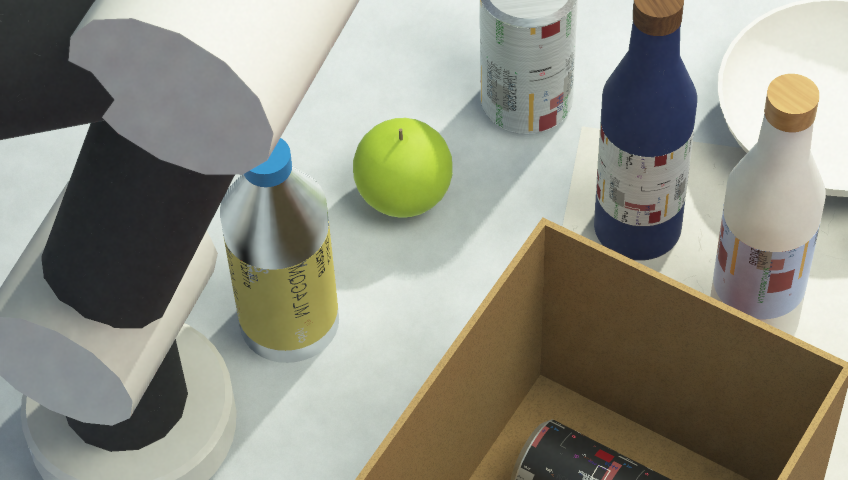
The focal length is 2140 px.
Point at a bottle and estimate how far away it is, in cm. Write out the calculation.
Position in the image: (646, 138)
Edges: (600, 125), (693, 133)
Size in the image = √((693 - 600)² + (133 - 125)²) = 93 px
Real size ≈ 5.9 cm
Distance = focal length · real size / size in the image = 2140 · 5.9 / 93 = 135.8 cm
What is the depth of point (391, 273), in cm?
144.2
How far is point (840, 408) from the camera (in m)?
1.222
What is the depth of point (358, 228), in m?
1.465
